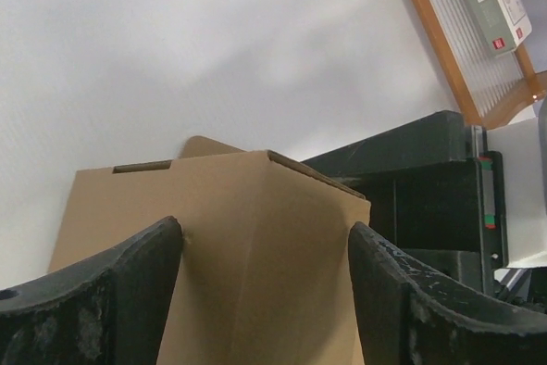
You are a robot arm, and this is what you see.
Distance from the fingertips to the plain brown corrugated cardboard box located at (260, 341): 43 mm.
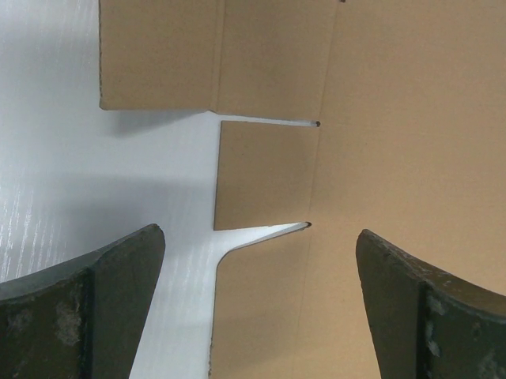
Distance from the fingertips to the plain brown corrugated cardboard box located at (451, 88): 186 mm.
